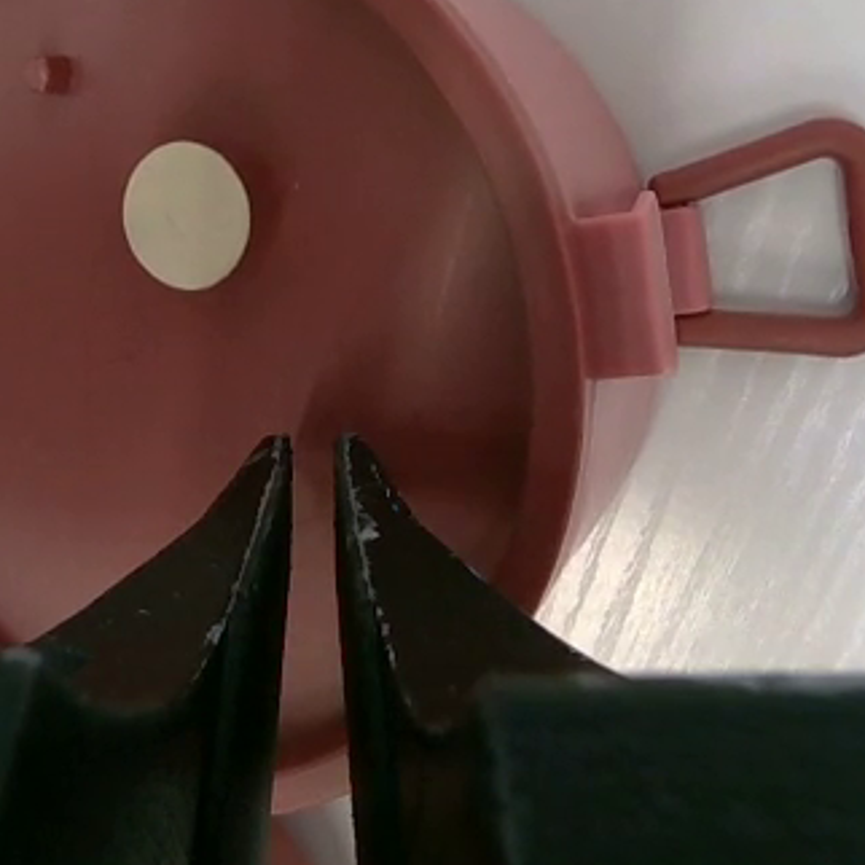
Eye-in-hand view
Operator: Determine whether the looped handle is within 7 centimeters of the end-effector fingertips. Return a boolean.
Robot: false
